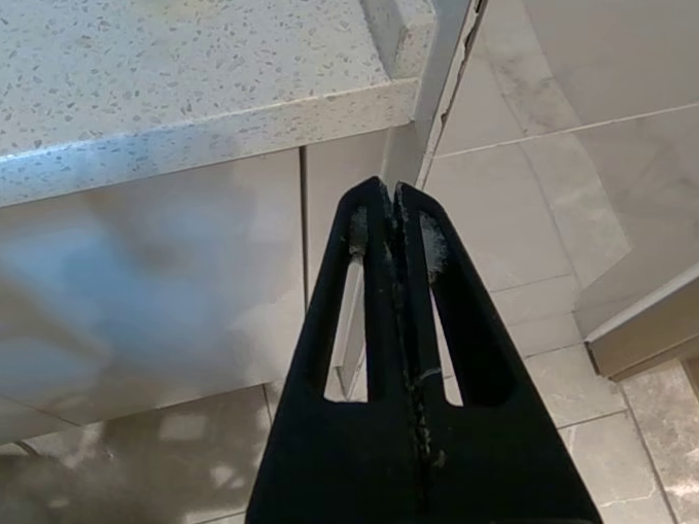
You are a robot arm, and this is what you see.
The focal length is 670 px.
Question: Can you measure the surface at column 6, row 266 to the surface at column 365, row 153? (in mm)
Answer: 241 mm

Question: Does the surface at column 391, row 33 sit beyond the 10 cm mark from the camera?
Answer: yes

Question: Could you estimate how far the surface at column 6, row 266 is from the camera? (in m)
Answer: 0.419 m

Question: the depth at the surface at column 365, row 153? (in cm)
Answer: 38.2 cm

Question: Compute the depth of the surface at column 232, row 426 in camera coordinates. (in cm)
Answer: 102.9 cm

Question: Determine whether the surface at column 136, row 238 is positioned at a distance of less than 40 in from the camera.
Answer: yes

